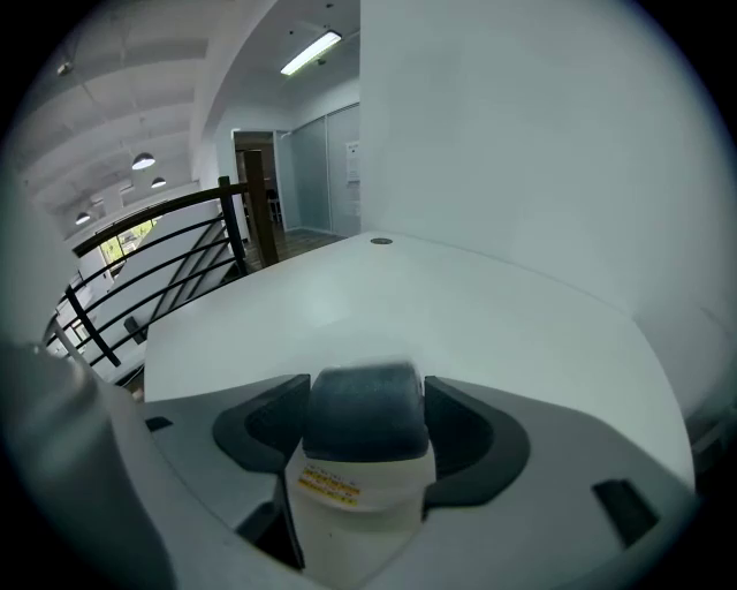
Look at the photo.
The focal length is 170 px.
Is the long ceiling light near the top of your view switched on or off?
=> The long ceiling light is switched on.
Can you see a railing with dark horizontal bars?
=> Yes, on the left.
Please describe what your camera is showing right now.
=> A gripper is held over a bare white tabletop beside a white wall, with a dark railing, hanging lamps and a doorway in the background on the left.
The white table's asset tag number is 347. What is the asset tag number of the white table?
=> The white table's asset tag number is 347.
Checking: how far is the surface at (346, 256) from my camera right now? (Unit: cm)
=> Around 38.3 centimetres.
